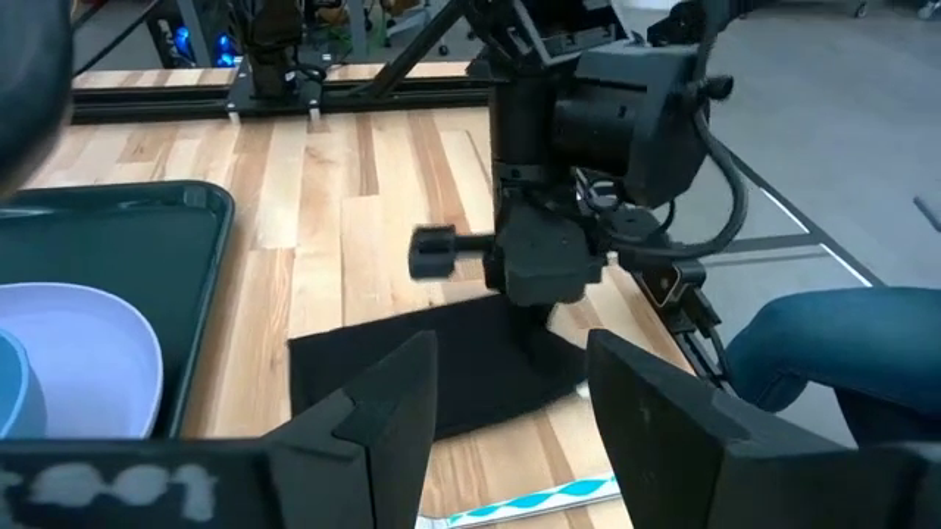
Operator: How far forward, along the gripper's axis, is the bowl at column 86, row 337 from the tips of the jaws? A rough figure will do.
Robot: Around 220 mm
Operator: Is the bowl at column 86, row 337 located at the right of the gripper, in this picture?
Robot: No
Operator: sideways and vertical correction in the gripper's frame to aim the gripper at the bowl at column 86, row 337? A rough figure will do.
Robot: 305 mm left; 115 mm down
